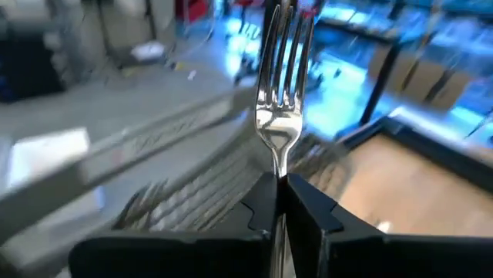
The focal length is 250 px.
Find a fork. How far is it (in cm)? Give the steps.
Position in the image: (278, 110)
Edge pixels: (257, 90), (303, 95)
Size in pixels = sqrt((303 - 257)^2 + (95 - 90)^2) = 46 px
Real size ≈ 2.2 cm
Depth = focal length * real size / size in pixels = 250 * 2.2 / 46 = 12.0 cm
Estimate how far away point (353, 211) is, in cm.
36.2
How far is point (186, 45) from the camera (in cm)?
342.4
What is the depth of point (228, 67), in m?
2.973
